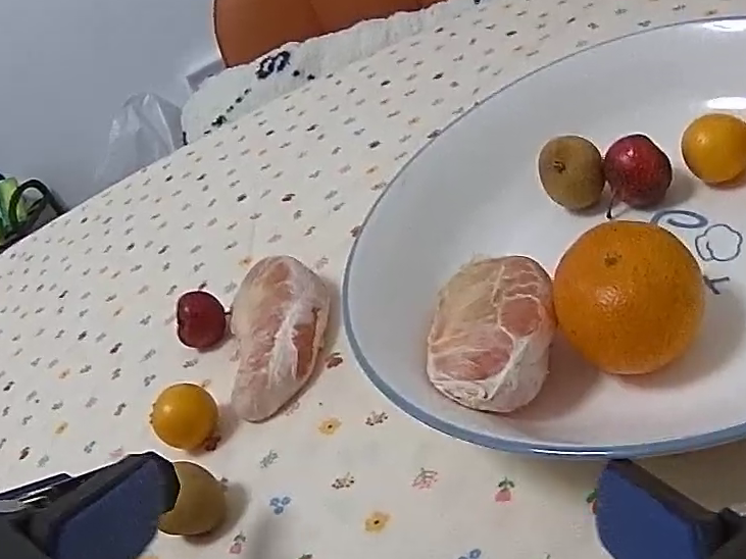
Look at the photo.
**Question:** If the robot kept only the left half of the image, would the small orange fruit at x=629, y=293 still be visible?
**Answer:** no

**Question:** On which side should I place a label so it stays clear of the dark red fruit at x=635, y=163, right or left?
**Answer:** left

